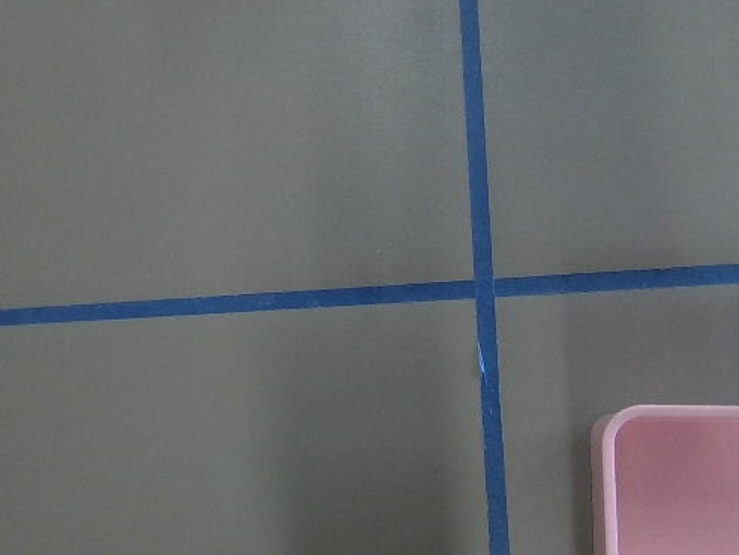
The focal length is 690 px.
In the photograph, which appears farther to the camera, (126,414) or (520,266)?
(126,414)

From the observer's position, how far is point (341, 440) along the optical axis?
14.65 inches

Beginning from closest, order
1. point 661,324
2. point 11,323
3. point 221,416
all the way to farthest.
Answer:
point 661,324 → point 221,416 → point 11,323

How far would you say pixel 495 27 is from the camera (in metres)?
0.385

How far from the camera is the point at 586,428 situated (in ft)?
1.150

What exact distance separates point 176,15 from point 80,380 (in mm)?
224

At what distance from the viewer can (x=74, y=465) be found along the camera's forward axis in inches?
15.63

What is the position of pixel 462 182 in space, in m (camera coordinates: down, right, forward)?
(-0.052, 0.051, 0.378)

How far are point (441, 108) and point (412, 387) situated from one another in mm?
154

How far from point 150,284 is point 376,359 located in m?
0.140

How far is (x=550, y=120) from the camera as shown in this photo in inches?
14.70

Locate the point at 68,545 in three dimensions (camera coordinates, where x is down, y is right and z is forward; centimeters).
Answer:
(15.1, -17.0, 39.2)

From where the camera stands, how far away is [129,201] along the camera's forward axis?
1.349ft

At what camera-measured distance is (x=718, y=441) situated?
33.7 centimetres

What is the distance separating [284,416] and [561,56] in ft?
0.812

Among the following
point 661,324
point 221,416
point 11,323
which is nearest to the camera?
point 661,324

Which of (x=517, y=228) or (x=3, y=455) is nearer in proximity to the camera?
(x=517, y=228)

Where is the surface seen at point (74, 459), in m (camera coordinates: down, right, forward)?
(0.104, -0.169, 0.398)

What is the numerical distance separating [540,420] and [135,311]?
23.4 cm

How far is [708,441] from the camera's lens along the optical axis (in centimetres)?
33.8

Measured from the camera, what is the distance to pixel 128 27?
1.397 ft

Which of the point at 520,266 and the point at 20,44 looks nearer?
the point at 520,266

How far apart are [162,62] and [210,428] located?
0.717ft
